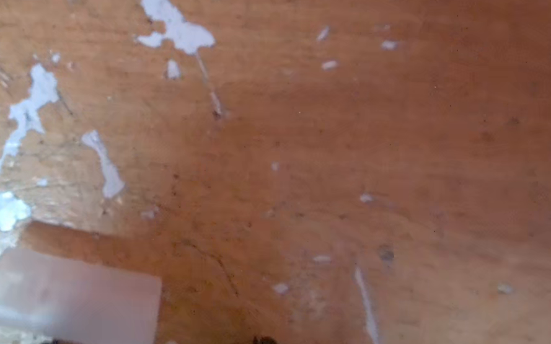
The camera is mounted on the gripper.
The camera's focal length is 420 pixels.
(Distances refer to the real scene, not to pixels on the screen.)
**Distance between the spot at (378, 29) and the spot at (291, 207) please**
~40 mm

**Check whether the distance from the camera to the spot at (291, 207) exceeds 40 mm.**
Yes

**distance camera the spot at (475, 319)**
~113 mm

**The spot at (295, 198) is how far from the camera?**
~98 mm

**What's the camera depth reading for the spot at (114, 196)?**
~89 mm

